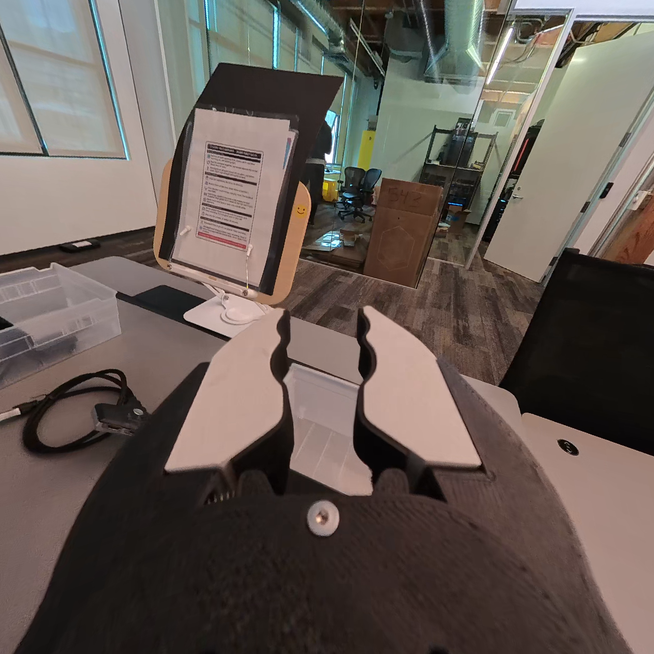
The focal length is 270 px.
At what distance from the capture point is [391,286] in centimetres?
285.9

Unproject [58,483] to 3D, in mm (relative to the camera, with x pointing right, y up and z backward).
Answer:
(-335, -195, -342)

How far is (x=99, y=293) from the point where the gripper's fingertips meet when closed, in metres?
0.612

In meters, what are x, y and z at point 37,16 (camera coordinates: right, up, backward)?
(-2.198, 2.353, -2.082)

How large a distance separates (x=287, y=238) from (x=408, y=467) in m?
0.493

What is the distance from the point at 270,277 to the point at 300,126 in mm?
272

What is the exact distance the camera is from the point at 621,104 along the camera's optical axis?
8.930 feet

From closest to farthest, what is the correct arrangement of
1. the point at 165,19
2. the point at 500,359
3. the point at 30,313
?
the point at 30,313 → the point at 500,359 → the point at 165,19

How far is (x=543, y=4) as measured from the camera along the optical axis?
243.0 centimetres

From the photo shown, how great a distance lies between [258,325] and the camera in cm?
11.3

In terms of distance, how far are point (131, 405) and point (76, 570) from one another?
431 mm

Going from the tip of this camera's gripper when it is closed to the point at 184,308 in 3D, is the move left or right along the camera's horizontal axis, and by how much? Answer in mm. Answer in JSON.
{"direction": "left", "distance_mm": 363}

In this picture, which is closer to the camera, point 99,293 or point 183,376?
point 183,376

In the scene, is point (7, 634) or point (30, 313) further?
point (30, 313)

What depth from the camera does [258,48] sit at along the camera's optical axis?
4.139 meters

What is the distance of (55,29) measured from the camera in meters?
2.188

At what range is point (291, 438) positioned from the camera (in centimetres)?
8.0

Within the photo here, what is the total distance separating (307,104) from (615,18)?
3.868 metres

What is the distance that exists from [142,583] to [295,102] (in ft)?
2.148

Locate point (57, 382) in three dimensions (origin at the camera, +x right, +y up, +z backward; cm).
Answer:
(-45.9, -9.4, -46.6)

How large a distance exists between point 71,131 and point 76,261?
1.168 metres

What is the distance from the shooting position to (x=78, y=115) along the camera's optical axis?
2472 mm

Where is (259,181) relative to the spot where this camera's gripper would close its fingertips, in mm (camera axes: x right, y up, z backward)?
(-122, 258, -357)

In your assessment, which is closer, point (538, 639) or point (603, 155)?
point (538, 639)

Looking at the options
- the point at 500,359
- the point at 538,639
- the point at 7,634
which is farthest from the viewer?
the point at 500,359

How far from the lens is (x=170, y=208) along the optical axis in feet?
1.896

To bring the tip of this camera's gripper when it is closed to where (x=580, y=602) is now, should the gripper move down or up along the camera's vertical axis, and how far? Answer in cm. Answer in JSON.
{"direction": "down", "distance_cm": 5.1}
